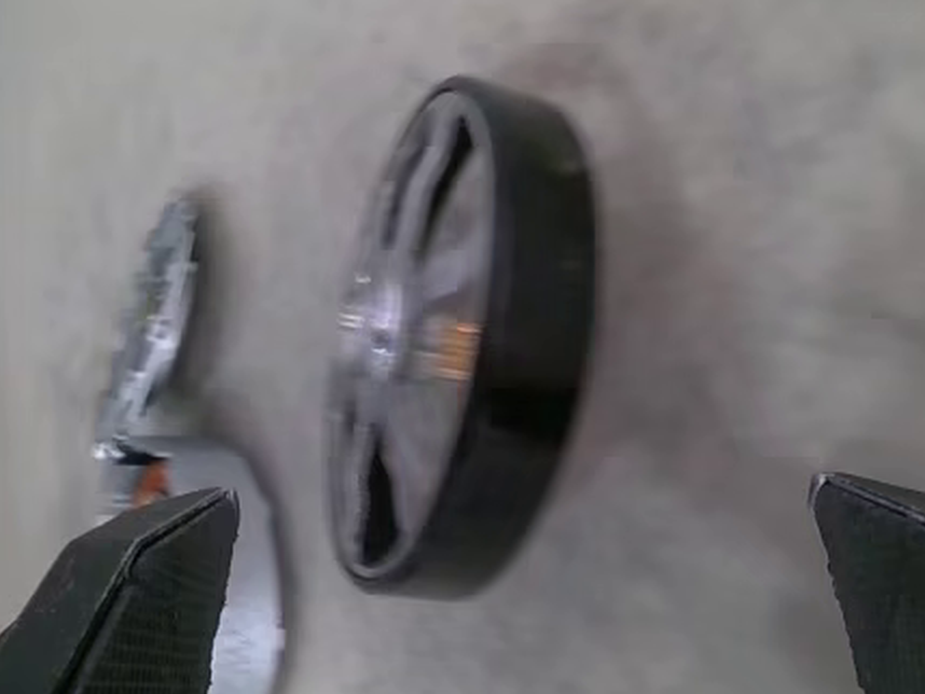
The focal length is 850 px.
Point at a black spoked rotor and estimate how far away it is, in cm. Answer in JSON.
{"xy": [453, 503], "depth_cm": 12.8}
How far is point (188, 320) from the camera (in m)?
0.302
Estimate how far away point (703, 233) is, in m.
0.124
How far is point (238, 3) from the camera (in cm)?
26.1
